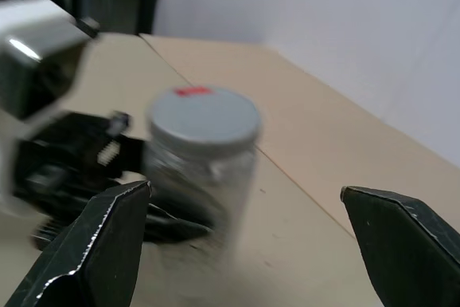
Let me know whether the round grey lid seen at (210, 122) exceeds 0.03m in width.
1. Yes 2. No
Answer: 1.
